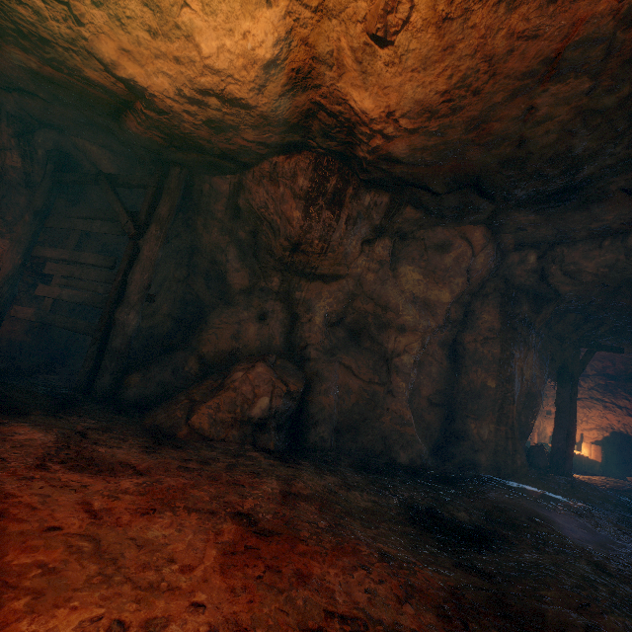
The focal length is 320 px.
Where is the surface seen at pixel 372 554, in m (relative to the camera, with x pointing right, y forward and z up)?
(0.41, 2.30, -1.73)

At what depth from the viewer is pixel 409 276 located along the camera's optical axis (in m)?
7.12

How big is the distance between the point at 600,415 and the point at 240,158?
1643 centimetres

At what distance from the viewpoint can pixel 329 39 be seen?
3.54 metres

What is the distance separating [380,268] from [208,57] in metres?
4.45

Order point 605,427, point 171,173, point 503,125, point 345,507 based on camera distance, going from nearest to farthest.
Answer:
point 345,507 → point 503,125 → point 171,173 → point 605,427

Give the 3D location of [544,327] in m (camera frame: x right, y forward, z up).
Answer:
(6.66, 9.20, -0.33)

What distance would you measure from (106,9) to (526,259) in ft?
27.8

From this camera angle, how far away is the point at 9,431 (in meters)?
3.05

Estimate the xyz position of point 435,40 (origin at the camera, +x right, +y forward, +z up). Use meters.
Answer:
(1.15, 3.04, 2.64)

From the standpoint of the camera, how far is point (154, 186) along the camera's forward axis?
237 inches

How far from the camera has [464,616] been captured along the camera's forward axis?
1.87 m

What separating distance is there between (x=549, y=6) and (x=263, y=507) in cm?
482

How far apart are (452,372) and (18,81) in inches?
425

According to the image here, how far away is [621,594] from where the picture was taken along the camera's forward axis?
2473 mm

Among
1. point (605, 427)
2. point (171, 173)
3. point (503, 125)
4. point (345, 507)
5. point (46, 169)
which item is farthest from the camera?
point (605, 427)

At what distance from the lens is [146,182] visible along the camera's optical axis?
6121mm

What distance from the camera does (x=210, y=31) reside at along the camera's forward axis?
3514mm

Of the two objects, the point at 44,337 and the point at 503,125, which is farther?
the point at 44,337

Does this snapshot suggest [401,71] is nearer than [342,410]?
Yes

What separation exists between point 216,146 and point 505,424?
8337 millimetres

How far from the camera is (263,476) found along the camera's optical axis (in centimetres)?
332
